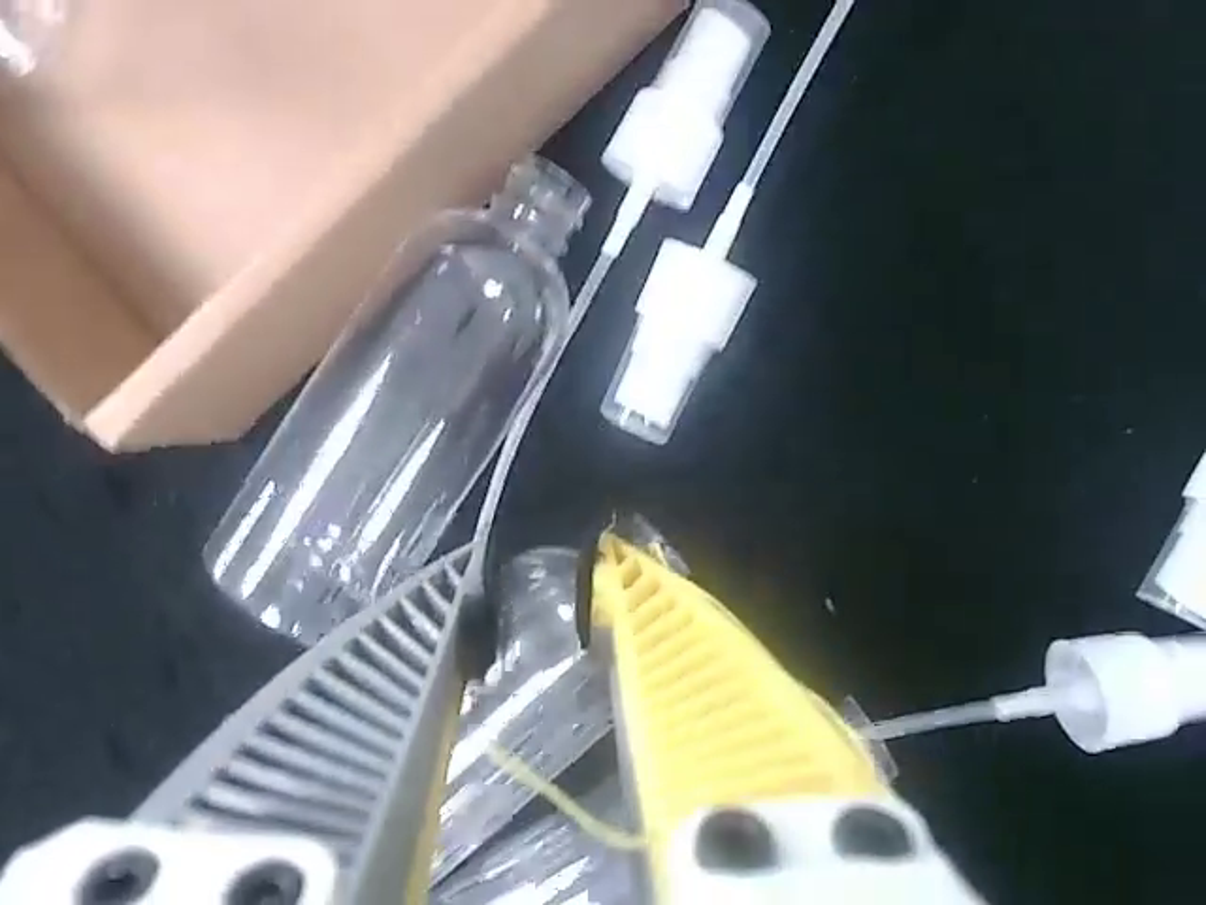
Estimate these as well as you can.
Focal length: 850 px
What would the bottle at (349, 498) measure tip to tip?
0.125 m

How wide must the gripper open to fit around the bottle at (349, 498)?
0.044 m

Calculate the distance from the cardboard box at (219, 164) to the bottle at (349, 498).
0.107 m

